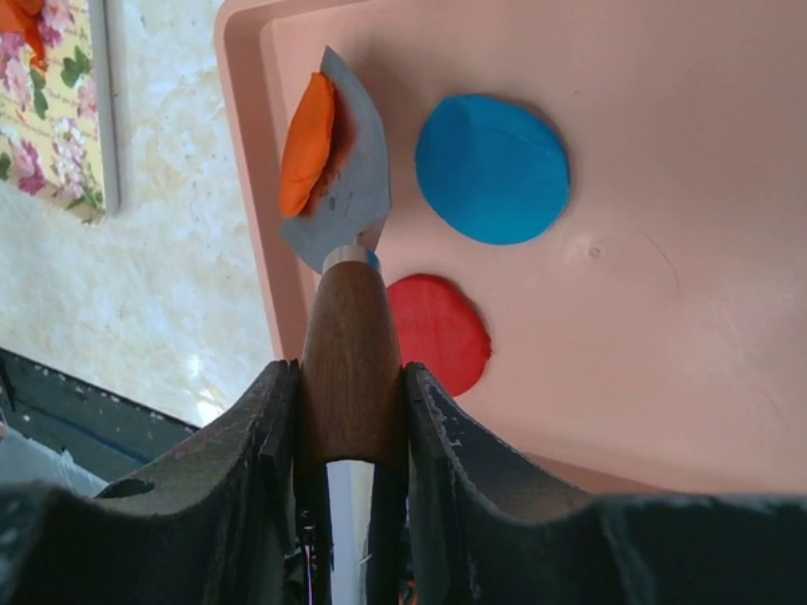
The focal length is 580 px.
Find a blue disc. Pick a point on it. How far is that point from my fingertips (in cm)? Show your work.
Where the fingertips would meet: at (351, 376), depth ≈ 14.9 cm
Blue disc: at (490, 157), depth ≈ 23.1 cm
Forward = object depth - fingertip depth = 23.1 - 14.9 = 8.2 cm
Right of the fingertips ≈ 5.3 cm
Down from the fingertips ≈ -7.6 cm
Straight-line distance = √(forward² + right² + down²) = √(8.2² + 5.3² + (-7.6)²) = 12.4 cm
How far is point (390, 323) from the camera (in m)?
0.15
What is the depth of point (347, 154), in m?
0.22
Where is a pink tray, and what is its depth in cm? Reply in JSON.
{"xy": [711, 315], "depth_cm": 21.2}
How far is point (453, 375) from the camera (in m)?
0.28
